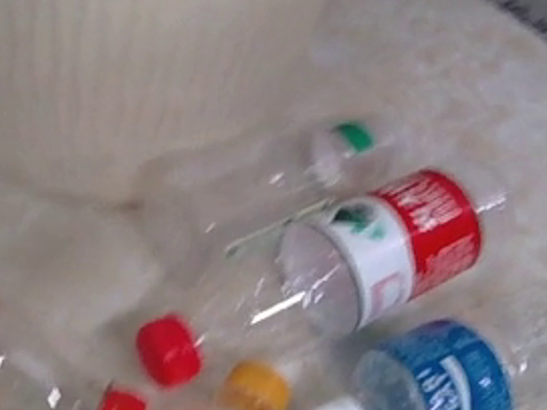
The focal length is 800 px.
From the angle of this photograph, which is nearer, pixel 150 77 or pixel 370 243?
pixel 150 77

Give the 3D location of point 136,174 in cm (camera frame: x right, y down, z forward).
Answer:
(-7.3, -1.7, 42.5)

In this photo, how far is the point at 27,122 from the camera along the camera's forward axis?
39.5 cm

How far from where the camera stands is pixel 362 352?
0.43 metres

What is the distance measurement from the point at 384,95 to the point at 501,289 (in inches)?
6.46

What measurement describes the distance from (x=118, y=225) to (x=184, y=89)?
0.10m

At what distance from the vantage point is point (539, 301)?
47.4 cm

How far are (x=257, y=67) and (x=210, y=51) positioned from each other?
0.132ft

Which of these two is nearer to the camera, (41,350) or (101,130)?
(41,350)

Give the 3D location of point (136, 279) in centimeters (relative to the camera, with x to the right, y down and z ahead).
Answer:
(-7.2, 3.9, 42.3)

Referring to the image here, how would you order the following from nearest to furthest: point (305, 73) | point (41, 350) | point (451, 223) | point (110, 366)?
point (41, 350), point (110, 366), point (451, 223), point (305, 73)

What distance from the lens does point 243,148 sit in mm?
451

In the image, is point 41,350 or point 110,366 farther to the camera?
point 110,366

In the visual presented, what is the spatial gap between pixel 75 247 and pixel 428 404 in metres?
0.20

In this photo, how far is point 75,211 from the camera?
440 mm

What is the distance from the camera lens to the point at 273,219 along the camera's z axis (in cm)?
43.1

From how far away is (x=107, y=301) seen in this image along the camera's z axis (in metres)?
0.41

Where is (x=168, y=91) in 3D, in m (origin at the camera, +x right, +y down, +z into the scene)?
(-0.050, -0.054, 0.375)

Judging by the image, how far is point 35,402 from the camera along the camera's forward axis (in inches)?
13.23

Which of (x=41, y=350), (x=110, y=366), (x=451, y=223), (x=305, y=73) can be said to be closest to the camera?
(x=41, y=350)

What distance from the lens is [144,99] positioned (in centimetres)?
37.7

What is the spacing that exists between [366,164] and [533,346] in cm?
13.3

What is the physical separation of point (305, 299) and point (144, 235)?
10.4 centimetres
